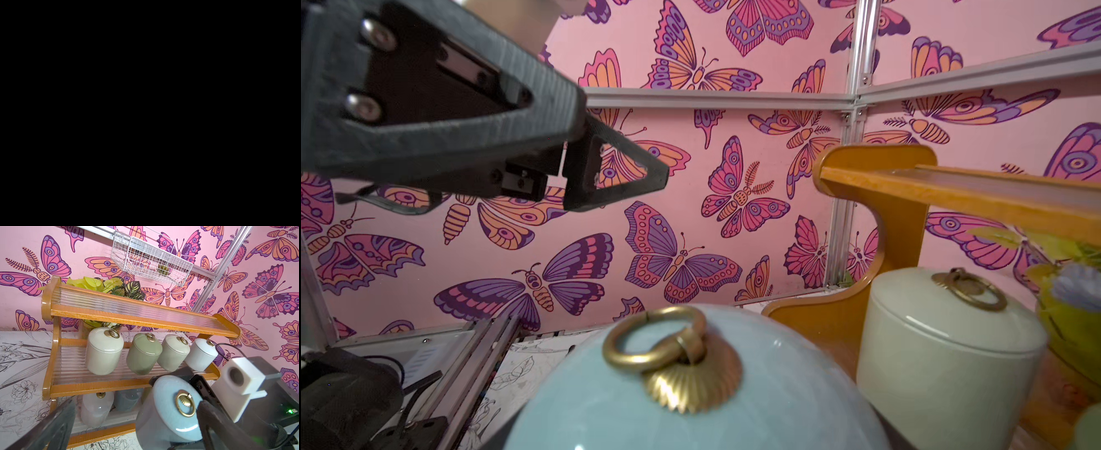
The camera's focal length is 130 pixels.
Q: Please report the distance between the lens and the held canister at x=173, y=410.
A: 15.0 cm
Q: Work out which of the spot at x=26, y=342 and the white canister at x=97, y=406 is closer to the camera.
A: the white canister at x=97, y=406
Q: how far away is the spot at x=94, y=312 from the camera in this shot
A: 19.4 cm
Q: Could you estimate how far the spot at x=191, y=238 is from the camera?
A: 60.8 cm
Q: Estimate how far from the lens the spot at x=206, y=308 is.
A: 90.9 cm
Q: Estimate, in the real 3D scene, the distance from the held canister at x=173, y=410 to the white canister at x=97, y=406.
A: 20.4 cm
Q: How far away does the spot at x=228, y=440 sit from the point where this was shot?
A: 7.5 cm
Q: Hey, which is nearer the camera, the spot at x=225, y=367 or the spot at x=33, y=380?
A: the spot at x=225, y=367
